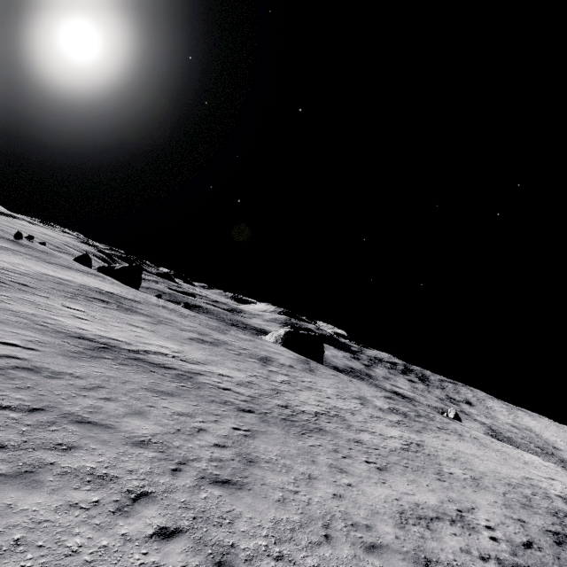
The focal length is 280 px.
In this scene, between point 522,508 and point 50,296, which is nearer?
point 522,508

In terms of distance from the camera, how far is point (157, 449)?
25.9 feet

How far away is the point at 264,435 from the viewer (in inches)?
462

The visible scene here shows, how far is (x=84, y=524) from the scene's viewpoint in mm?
4883

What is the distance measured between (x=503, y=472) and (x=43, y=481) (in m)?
27.4

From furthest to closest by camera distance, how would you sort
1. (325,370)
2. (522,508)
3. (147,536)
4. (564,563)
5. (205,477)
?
(325,370)
(522,508)
(564,563)
(205,477)
(147,536)

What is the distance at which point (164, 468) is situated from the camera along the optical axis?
7215mm

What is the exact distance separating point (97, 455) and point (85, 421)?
5.47 ft

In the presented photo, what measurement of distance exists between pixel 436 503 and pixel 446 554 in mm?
3765

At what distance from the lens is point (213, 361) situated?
22.6 meters

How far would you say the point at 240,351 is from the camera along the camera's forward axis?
3316cm

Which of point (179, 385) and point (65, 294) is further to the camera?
point (65, 294)

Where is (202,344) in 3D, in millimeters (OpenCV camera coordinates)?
(-8154, 6104, 28516)

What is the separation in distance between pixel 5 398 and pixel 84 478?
386 cm

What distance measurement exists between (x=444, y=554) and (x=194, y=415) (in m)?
8.97

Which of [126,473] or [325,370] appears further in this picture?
[325,370]

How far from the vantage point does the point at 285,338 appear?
6097 cm

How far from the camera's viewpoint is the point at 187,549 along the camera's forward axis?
5.17 metres

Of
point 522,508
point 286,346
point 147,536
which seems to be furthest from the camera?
point 286,346

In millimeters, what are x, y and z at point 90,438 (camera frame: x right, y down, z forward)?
(-4954, 3975, 7289)

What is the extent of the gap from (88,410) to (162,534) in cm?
494

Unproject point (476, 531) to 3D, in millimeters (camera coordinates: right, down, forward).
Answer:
(7025, 9028, 10336)

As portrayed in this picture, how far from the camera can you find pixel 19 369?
944cm
